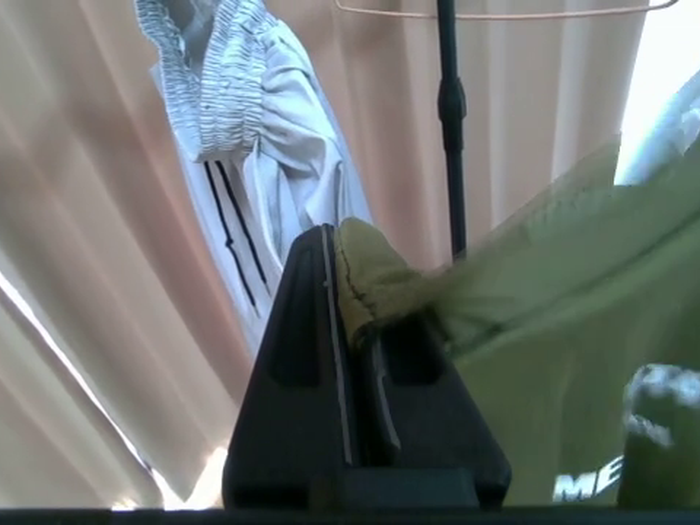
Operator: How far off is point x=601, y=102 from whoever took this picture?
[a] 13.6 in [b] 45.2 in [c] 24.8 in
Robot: b
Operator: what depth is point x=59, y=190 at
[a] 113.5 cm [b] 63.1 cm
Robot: b
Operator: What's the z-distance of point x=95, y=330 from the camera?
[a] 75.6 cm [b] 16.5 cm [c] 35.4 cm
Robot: a
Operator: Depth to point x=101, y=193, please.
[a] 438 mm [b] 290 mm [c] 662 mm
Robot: c
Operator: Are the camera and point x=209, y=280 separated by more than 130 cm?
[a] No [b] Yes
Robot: a
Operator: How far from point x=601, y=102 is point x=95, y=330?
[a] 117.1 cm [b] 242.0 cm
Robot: a
